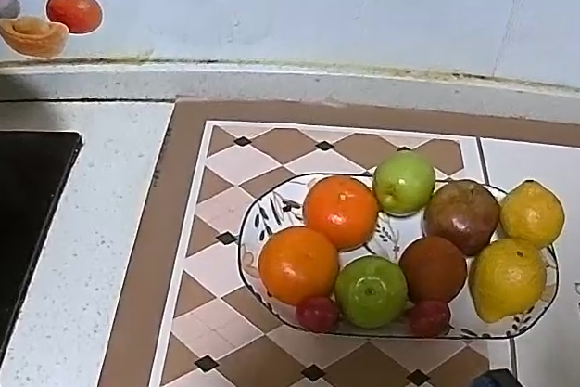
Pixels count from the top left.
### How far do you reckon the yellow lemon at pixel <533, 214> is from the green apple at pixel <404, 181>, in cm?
~10.9 cm

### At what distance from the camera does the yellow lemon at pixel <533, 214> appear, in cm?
Around 40.3 cm.

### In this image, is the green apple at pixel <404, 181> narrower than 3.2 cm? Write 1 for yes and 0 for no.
0

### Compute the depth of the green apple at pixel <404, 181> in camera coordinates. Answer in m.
Close to 0.436 m.

